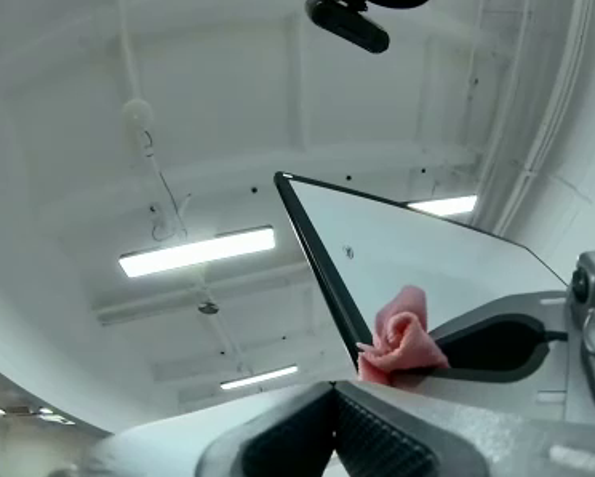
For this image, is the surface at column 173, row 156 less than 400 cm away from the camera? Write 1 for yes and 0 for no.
1

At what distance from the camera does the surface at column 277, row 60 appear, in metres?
1.947 m

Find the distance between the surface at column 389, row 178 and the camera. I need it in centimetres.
289.6 cm

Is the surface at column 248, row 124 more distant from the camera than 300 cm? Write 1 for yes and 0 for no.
0

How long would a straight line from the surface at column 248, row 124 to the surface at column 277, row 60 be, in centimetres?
64.6 cm

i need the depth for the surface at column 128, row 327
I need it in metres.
3.080 m

